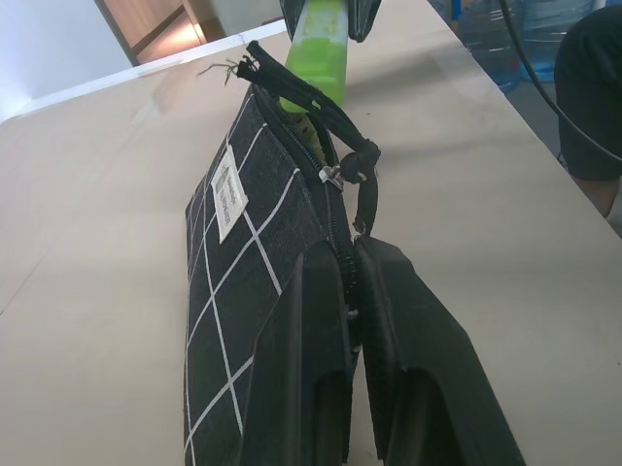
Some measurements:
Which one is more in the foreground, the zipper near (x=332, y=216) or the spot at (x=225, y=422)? The zipper near (x=332, y=216) is closer to the camera.
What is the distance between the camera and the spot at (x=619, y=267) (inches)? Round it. Approximately 7 in.
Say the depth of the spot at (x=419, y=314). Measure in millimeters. About 67 mm from the camera.
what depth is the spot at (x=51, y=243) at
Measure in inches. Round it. It's 15 in away.
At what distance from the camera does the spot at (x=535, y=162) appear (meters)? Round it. It's 0.25 m away.
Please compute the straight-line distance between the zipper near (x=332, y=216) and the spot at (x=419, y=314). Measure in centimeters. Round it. Close to 5 cm.
